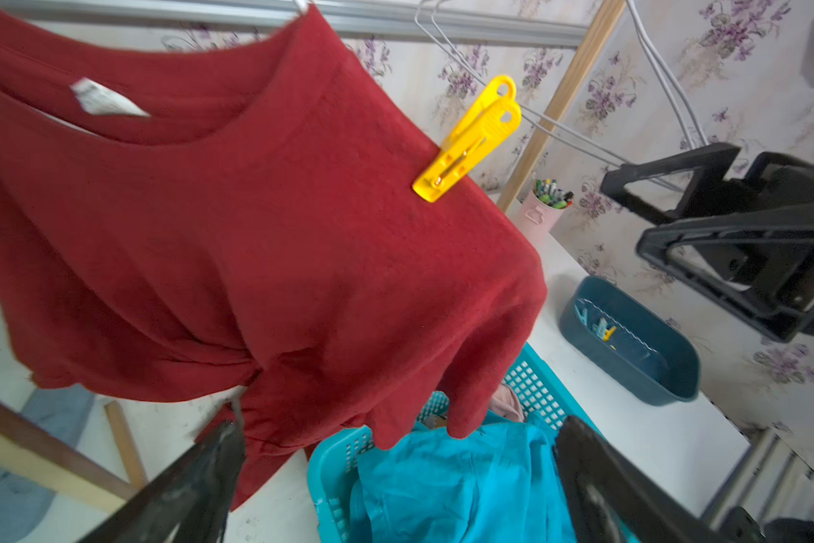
right or left: gripper position relative to the dark red t-shirt at (x=204, y=245) in the photo?
right
If the gripper wants to line up with the yellow clothespin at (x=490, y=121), which way should it move laterally?
right
To bring the yellow clothespin over to the dark red t-shirt at (x=204, y=245), does the robot need to move it down or up in the image?
down
Looking at the dark red t-shirt at (x=204, y=245), would the yellow clothespin have to come closer to the camera or go farther from it to end up there?
farther
